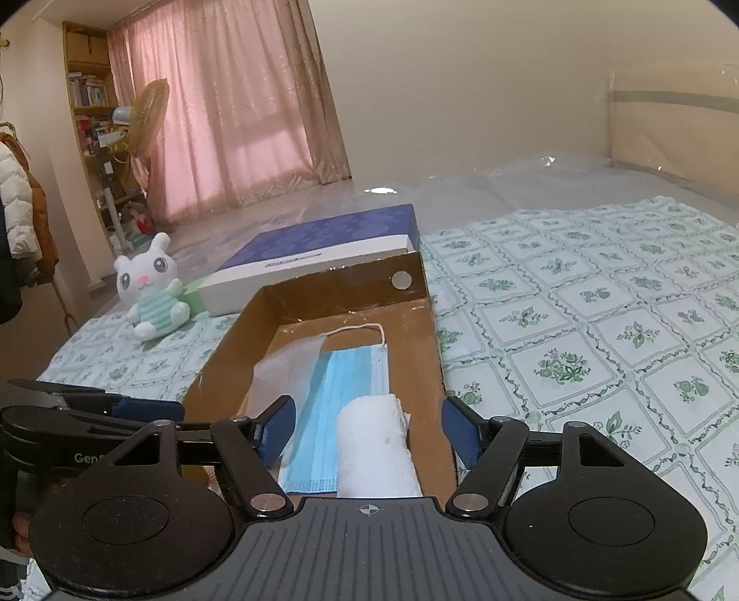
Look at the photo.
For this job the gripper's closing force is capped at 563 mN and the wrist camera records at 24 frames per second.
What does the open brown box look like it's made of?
It looks like it's made of cardboard.
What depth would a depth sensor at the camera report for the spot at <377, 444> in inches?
8.9 inches
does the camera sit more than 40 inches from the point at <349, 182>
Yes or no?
Yes
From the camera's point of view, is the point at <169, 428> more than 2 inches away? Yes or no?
Yes
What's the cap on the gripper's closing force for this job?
The closing force is capped at 563 mN.
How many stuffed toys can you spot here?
Just one
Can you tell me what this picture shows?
A black robotic gripper is in front of an open box holding a blue face mask and a white bundle, on a table with a floral cloth, with a plush toy and a pink-curtained window behind.
